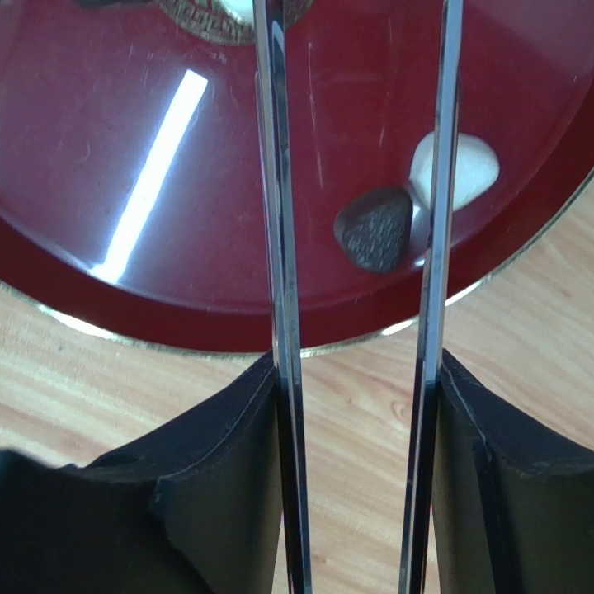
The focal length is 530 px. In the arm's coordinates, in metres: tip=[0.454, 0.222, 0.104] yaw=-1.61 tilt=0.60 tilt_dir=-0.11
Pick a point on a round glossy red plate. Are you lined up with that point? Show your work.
Round glossy red plate: pixel (72, 166)
Where the gripper would land if lowered vertically: (348, 285)
Error right in the image: about -0.107 m
Error up in the image: about 0.050 m
Image right, in the arm's axes = (cos(yaw), sin(yaw)) = (cos(-1.61), sin(-1.61)) = (-0.039, -0.999)
Image up, in the arm's axes = (-sin(yaw), cos(yaw)) = (0.999, -0.039)
Move = error right * image right + error up * image up = -0.107 * (-0.039, -0.999) + 0.050 * (0.999, -0.039) = (0.054, 0.105) m
Target = tip + move = (0.454, 0.222) + (0.054, 0.105) = (0.508, 0.327) m
Distance to move = sqrt(0.054^2 + 0.105^2) = 0.118 m
Lined up (within 0.02 m)? 0.118 >= 0.02, so no
